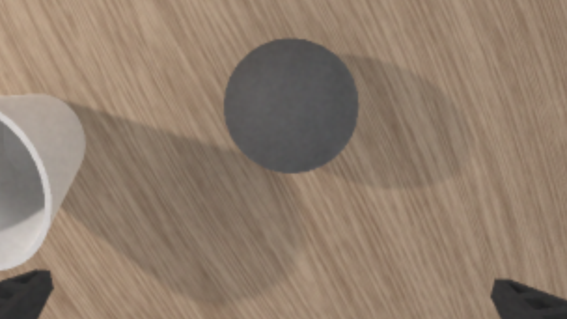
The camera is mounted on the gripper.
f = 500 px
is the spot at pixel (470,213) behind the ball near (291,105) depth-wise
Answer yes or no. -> yes
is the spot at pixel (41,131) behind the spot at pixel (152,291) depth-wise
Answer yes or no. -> no
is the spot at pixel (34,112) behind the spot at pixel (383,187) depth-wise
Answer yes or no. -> no
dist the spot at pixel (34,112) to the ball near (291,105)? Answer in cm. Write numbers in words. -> twelve centimetres
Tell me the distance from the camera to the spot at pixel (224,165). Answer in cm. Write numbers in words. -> twenty-eight centimetres
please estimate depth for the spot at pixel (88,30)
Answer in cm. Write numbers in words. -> twenty-six centimetres
